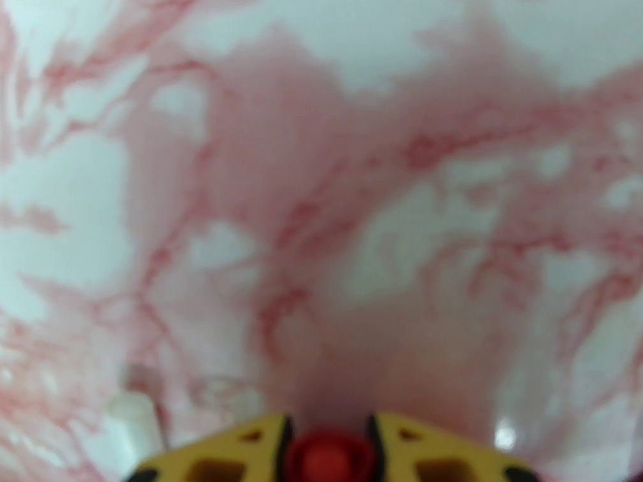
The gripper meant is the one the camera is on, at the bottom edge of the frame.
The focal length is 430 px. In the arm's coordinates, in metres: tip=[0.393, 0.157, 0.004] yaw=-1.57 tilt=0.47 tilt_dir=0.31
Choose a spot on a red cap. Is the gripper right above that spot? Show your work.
Red cap: at (329, 472)
Going straight down, the gripper lands at: (341, 436)
Offset right in the picture: about 0.001 m
Offset up in the picture: about 0.003 m
Picture right, in the arm's axes = (cos(yaw), sin(yaw)) = (cos(-1.57), sin(-1.57)) = (0.001, -1.000)
Picture up, in the arm's axes = (-sin(yaw), cos(yaw)) = (1.000, 0.001)
Move = offset right * picture right + offset up * picture up = 0.001 * (0.001, -1.000) + 0.003 * (1.000, 0.001) = (0.003, -0.001) m
Goal = tip + move = (0.393, 0.157) + (0.003, -0.001) = (0.396, 0.156) m
Length of the move = sqrt(0.003^2 + (-0.001)^2) = 0.003 m
Lined up (within 0.02 m)? 0.003 < 0.02, so yes
